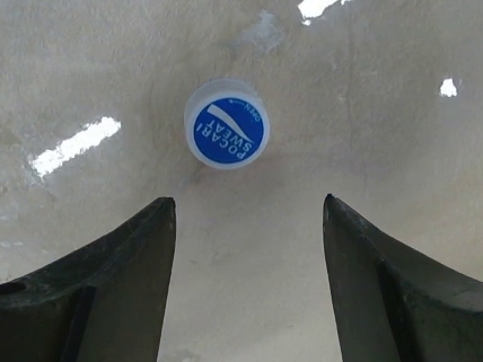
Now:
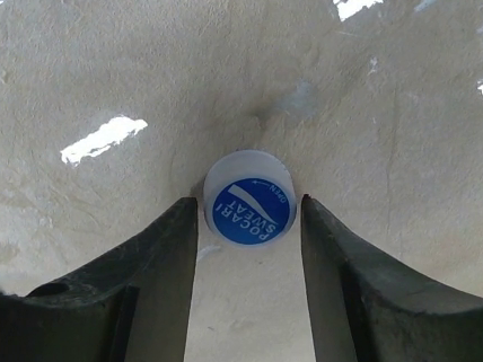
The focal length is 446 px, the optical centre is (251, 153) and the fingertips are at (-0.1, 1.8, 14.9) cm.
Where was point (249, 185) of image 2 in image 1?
[226, 104]
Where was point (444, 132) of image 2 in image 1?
[394, 58]
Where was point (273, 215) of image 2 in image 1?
[249, 134]
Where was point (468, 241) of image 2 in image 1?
[424, 164]
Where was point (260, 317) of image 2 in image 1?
[239, 247]
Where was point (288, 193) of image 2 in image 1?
[261, 113]
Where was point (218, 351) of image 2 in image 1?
[200, 285]
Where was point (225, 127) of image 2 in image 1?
[198, 58]
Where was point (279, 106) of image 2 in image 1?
[246, 37]
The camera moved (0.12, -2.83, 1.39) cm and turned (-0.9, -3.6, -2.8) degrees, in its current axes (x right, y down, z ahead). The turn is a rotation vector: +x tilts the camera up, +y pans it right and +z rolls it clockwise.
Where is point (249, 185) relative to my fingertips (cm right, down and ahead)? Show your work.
Match in image 1: (226, 104)
Lens distortion: small
With the camera's turn undone = (226, 104) rotated by (0.9, 3.6, 2.8) degrees = (257, 96)
Disparity in y = 96 - 185 = -89 px
Pixels from centre = 96 - 153 = -57 px
Depth = (focal length * move down - pixels from centre * move ahead) / disparity = (446 * (-2.83) - (-57) * 1.39) / (-89) = (-1262.18 - (-79.23)) / (-89) = -1182.95 / (-89) = 13.3 cm
Right of the camera = (x - centre x) * depth / focal length = (249 - 251) * 13.3 / 446 = -0.1 cm
Down from the camera = (y - centre y) * depth / focal length = (185 - 153) * 13.3 / 446 = 1.0 cm
From the fingertips = (right, down, depth) - fingertips = (-0.1, 1.0, 13.3) - (-0.1, 1.8, 14.9) = (0.0, -0.8, -1.6) cm
Would closing now pinch that exact spot? maybe
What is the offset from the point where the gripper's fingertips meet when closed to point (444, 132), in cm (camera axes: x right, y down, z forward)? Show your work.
Match in image 1: (394, 58)
Lens distortion: small
With the camera's turn undone = (394, 58) rotated by (0.9, 3.6, 2.8) degrees = (431, 56)
Disparity in y = 56 - 132 = -76 px
Pixels from centre = 56 - 153 = -97 px
Depth = (focal length * move down - pixels from centre * move ahead) / disparity = (446 * (-2.83) - (-97) * 1.39) / (-76) = (-1262.18 - (-134.83)) / (-76) = -1127.35 / (-76) = 14.8 cm
Right of the camera = (x - centre x) * depth / focal length = (444 - 251) * 14.8 / 446 = 6.4 cm
Down from the camera = (y - centre y) * depth / focal length = (132 - 153) * 14.8 / 446 = -0.7 cm
From the fingertips = (right, down, depth) - fingertips = (6.4, -0.7, 14.8) - (-0.1, 1.8, 14.9) = (6.5, -2.5, -0.1) cm
Would closing now pinch that exact spot? no
